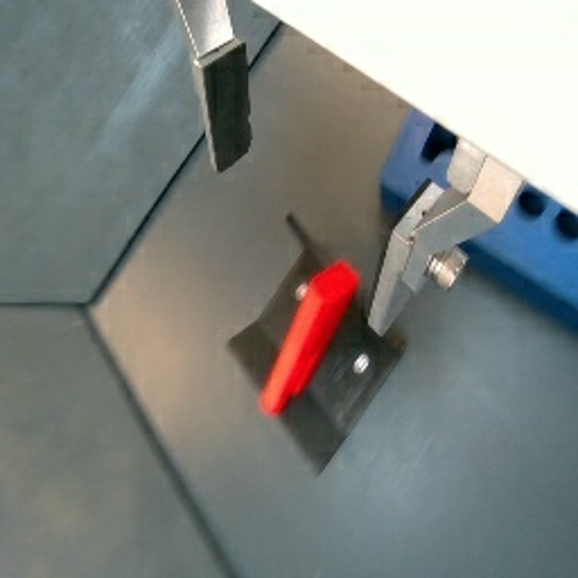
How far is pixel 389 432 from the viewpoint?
1.021ft

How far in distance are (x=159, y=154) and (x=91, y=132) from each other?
0.071 metres

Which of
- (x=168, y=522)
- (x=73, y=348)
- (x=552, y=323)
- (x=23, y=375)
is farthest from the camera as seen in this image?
(x=73, y=348)

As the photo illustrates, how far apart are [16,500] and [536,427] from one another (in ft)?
1.458

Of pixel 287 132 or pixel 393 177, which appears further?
pixel 287 132

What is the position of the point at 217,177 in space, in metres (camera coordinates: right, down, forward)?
(-0.073, -0.095, 0.400)

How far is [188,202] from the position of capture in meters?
0.407

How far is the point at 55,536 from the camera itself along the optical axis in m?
0.304

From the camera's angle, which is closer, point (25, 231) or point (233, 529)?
point (233, 529)

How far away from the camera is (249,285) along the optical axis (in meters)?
0.370

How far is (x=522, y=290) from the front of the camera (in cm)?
27.8

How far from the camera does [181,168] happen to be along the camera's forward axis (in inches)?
16.41

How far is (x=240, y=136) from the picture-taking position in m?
0.161

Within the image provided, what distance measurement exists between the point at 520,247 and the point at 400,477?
0.169m

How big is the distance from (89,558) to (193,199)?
28.1 centimetres

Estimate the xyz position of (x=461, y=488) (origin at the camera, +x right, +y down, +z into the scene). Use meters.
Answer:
(0.148, 0.124, 0.289)

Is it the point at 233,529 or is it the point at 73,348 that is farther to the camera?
the point at 73,348

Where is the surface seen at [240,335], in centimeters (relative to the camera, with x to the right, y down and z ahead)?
(-4.0, 3.3, 33.7)

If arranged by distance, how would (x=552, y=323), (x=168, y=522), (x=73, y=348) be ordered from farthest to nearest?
1. (x=73, y=348)
2. (x=168, y=522)
3. (x=552, y=323)

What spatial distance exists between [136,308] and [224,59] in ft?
1.037

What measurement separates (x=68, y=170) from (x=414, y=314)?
0.377 m

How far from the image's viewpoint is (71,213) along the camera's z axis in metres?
0.394

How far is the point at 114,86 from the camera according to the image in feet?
1.226
